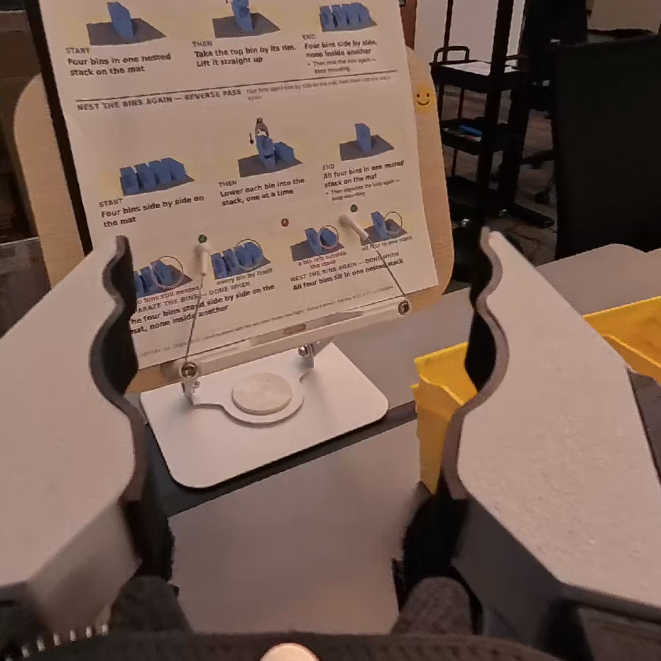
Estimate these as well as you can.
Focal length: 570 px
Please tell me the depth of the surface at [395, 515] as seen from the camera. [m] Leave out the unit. 0.491
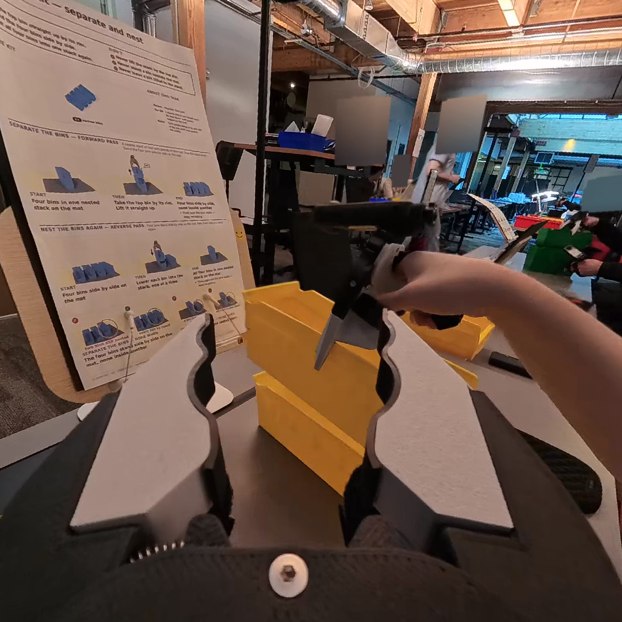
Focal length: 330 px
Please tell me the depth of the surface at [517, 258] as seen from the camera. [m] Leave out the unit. 2.508
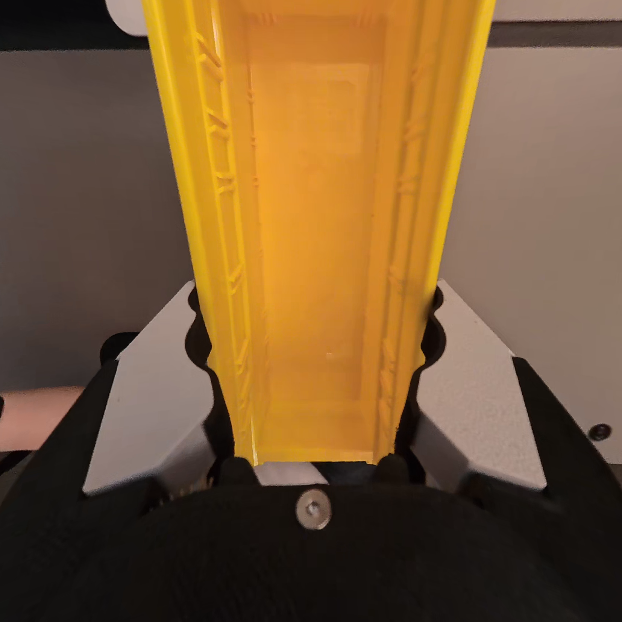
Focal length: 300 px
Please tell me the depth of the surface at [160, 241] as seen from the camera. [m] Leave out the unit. 0.430
